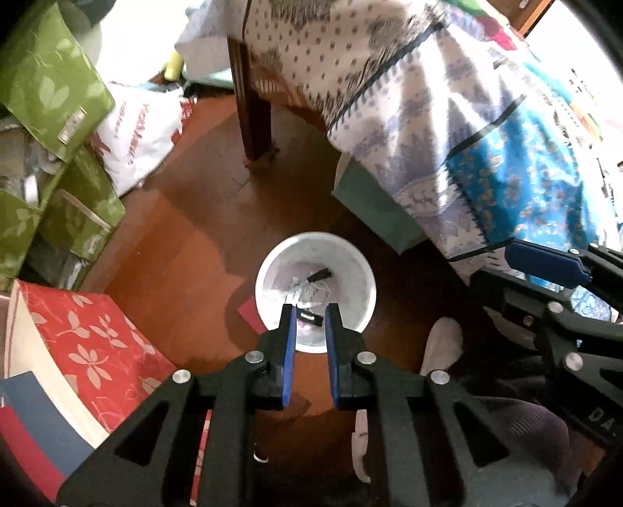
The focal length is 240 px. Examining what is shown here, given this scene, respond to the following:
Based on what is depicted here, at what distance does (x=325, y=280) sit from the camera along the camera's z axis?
49.5 cm

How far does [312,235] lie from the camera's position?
14.21 inches

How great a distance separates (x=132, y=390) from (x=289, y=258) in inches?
14.77

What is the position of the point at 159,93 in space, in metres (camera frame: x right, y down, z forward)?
(-0.392, -0.405, 0.418)

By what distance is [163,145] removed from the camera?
1.710ft

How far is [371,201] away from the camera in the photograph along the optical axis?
0.510 meters

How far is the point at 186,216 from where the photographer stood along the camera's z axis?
53.0 cm

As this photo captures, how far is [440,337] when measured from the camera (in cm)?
50.4

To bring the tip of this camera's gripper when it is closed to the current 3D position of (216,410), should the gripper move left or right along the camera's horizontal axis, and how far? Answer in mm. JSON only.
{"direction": "left", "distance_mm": 25}

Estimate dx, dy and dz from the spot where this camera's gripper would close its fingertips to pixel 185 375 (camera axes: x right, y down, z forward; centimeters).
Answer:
(-4.0, 0.5, -6.9)

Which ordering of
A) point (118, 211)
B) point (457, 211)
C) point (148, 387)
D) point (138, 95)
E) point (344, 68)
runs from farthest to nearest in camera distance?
point (118, 211) → point (138, 95) → point (148, 387) → point (457, 211) → point (344, 68)

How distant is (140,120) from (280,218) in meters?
0.450

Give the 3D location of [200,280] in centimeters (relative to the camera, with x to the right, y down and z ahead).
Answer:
(-25.4, 6.7, 50.4)

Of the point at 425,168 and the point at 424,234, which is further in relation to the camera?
the point at 424,234

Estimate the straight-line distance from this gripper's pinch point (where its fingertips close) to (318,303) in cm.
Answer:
36.8

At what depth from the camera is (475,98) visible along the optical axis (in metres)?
0.152

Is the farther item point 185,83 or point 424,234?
point 185,83

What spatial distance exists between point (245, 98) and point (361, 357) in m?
0.442

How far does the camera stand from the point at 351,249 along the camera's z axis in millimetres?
366

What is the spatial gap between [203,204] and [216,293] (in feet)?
0.727

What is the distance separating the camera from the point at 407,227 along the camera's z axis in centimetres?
51.1

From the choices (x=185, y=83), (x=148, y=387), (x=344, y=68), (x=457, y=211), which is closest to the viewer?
(x=344, y=68)

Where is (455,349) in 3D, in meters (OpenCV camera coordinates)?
(0.346, 0.236, 0.467)

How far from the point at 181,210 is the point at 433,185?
0.552 metres

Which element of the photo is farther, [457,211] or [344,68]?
[457,211]

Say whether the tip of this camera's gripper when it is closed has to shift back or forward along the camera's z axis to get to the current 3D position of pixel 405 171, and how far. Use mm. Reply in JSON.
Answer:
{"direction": "forward", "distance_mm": 91}

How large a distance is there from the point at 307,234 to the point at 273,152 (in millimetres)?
351
